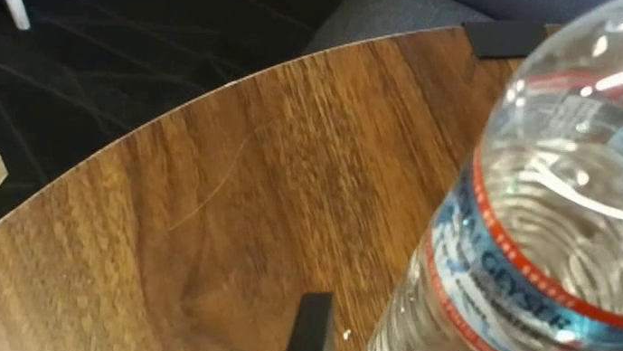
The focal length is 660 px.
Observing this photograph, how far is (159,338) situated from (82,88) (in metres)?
1.293

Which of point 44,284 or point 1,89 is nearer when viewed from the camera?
point 44,284

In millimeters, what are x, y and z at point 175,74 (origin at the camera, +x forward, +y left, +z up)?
(1512, 289, 216)

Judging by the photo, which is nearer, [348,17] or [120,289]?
[120,289]

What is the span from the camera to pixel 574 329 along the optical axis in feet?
0.408

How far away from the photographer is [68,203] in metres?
0.267

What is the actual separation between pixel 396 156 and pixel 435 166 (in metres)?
0.019

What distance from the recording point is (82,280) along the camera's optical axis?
0.825ft

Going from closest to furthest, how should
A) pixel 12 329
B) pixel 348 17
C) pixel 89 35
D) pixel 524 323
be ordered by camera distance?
pixel 524 323
pixel 12 329
pixel 348 17
pixel 89 35

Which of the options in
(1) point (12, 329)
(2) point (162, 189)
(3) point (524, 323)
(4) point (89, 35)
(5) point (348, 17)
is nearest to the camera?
(3) point (524, 323)

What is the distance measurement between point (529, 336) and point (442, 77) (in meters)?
0.215

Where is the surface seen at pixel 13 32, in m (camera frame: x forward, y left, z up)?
(1.498, 0.613, 0.293)

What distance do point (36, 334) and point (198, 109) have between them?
0.113 metres

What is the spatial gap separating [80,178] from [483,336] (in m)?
0.188

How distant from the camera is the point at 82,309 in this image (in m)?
0.246

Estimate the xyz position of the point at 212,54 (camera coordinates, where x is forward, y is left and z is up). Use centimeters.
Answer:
(155.6, 21.8, 26.8)

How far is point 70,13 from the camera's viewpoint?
1.553m

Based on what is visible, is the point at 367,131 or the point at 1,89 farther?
the point at 1,89

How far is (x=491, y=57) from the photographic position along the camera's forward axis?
0.341 metres

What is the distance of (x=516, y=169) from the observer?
0.121 metres

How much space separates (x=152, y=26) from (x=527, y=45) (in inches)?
52.52

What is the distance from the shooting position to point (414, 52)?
1.102ft

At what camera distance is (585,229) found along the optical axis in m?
0.114
